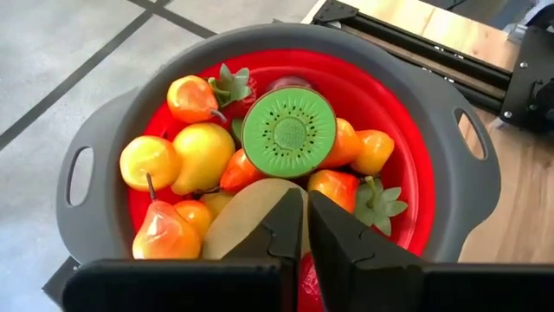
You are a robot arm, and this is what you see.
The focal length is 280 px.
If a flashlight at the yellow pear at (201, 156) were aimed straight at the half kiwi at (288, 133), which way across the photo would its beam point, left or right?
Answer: right
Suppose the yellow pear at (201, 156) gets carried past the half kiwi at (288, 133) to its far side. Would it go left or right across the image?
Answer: right
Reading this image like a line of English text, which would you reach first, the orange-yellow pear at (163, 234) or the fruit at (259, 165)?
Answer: the orange-yellow pear
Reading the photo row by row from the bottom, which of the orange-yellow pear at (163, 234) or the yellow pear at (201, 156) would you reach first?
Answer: the orange-yellow pear
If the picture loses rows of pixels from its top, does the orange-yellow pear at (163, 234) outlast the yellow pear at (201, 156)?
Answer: yes
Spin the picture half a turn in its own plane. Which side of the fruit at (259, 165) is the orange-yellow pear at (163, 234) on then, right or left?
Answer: right
